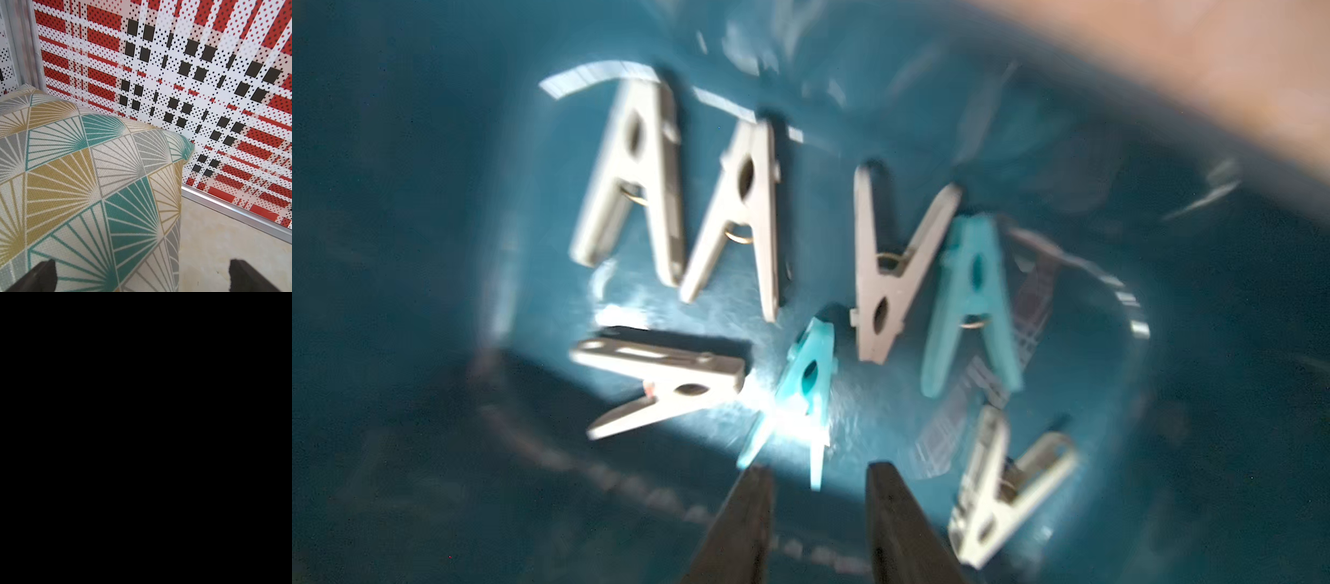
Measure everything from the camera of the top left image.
I want to know how far the pillow @ (16, 201) is from the camera.
Answer:
Approx. 172 millimetres.
lateral offset of the pillow @ (16, 201) from the gripper fingers?
Answer:
Left by 115 millimetres.
